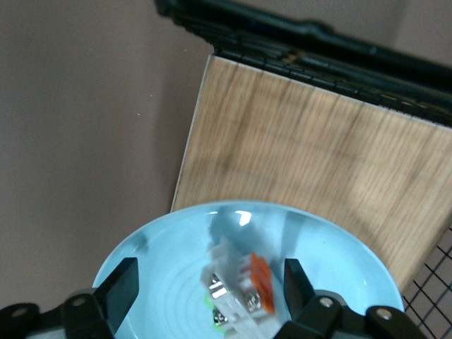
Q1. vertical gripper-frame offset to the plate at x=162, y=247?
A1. Up 0.018 meters

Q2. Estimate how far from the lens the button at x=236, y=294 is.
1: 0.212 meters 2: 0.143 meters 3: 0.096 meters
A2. 2

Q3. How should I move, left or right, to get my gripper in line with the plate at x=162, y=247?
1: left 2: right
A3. 1

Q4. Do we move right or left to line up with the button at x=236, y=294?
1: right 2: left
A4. 1

